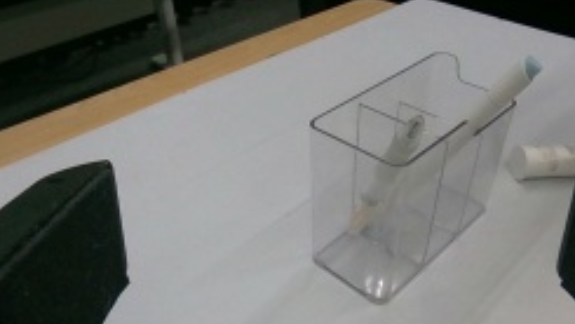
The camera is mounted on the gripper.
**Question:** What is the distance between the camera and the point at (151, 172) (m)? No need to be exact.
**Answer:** About 0.42 m.

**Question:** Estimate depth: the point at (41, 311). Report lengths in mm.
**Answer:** I'd say 70 mm.

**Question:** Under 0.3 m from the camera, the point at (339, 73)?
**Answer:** No.

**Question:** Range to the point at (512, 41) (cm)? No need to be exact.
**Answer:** 60 cm.

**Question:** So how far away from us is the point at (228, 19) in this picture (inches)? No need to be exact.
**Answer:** 103 in from the camera.

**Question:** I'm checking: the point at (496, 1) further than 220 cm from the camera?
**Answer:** No.

